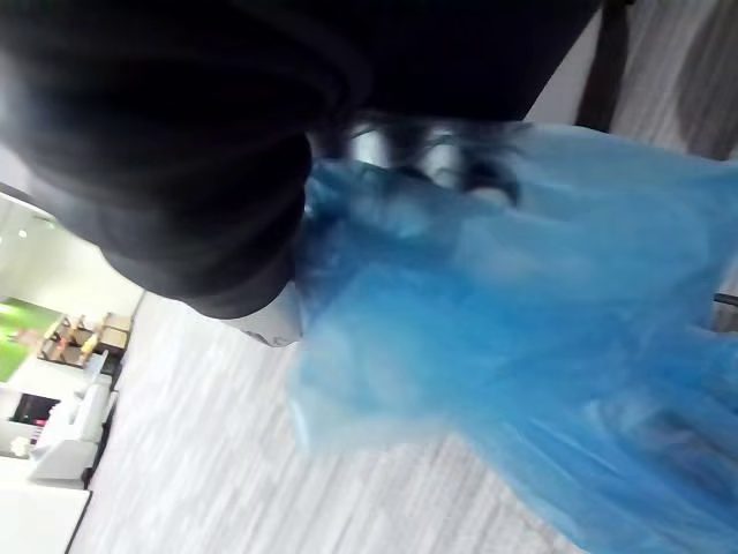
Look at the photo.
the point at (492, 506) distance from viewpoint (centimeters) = 55.1
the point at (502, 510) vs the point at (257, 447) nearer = point at (502, 510)
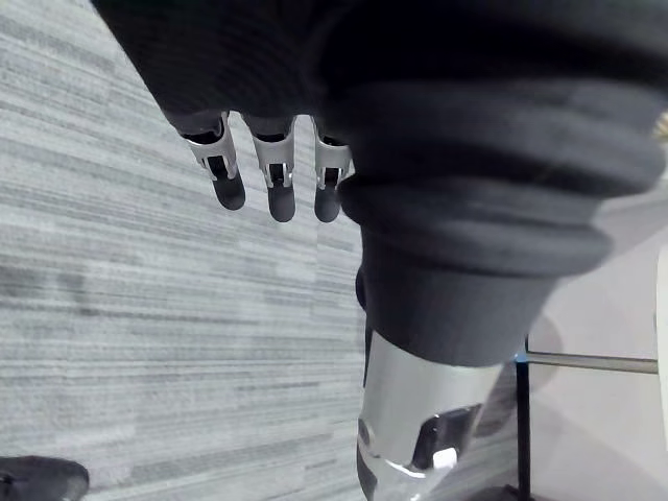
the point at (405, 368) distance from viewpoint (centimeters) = 7.3
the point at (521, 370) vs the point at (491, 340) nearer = point at (491, 340)
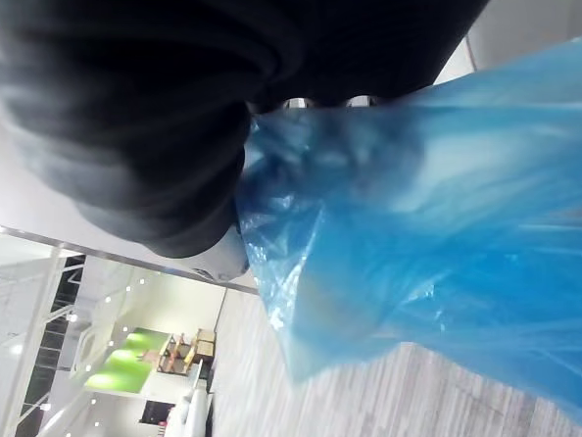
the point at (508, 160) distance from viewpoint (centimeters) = 7.4
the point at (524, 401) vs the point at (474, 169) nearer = point at (474, 169)
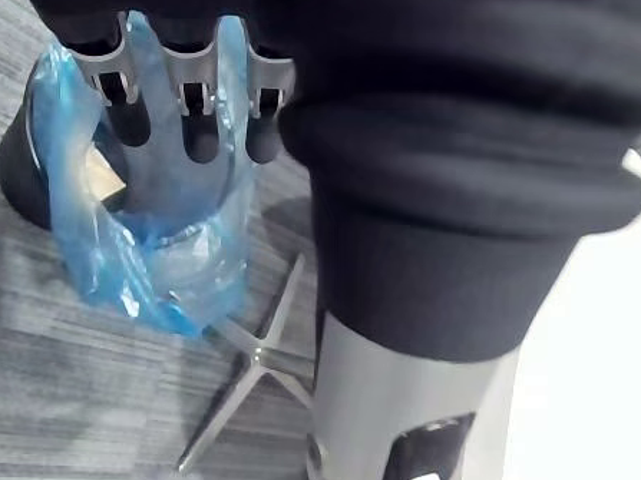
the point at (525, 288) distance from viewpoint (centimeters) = 6.7
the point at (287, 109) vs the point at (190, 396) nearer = point at (287, 109)
